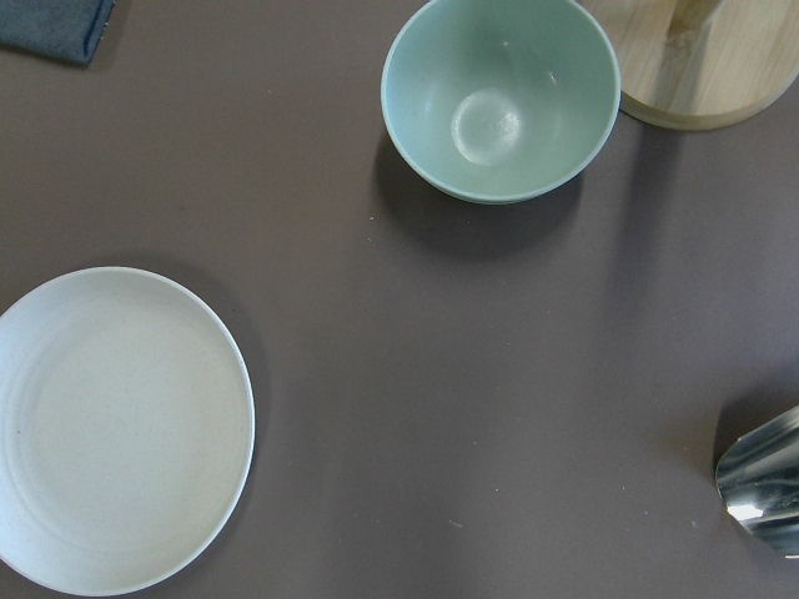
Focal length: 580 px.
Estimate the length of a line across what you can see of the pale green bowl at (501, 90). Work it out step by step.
True size ≈ 13.3 cm
Edge pixels: (381, 101), (618, 101)
Size in pixels = 618 - 381 = 237 px
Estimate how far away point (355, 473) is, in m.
0.36
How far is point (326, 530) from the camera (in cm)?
35.9
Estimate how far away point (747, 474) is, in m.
0.33
